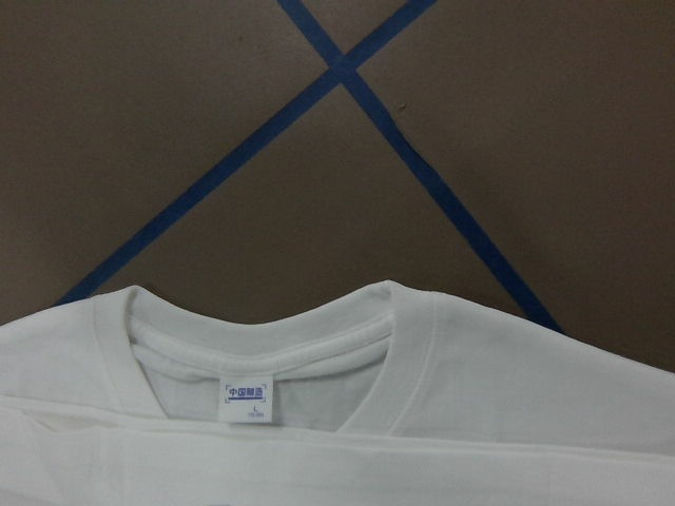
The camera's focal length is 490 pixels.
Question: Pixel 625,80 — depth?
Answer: Roughly 23.9 cm from the viewpoint.

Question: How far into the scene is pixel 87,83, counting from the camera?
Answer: Close to 28.9 cm.

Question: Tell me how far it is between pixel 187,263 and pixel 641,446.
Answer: That's roughly 24.8 cm.

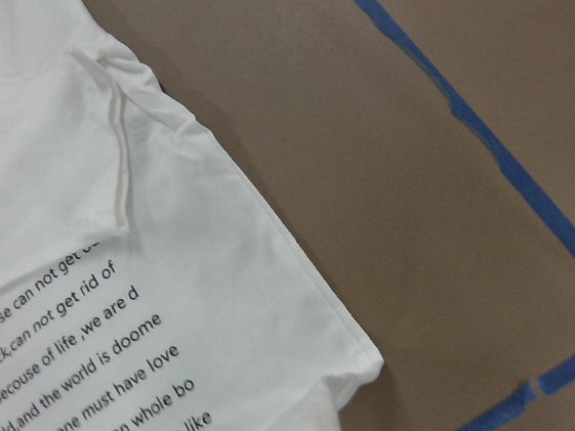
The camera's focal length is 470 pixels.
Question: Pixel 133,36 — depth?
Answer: Roughly 31.9 cm from the viewpoint.

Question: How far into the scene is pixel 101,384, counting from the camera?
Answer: Close to 30.4 cm.

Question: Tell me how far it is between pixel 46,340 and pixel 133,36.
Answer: That's roughly 21.4 cm.

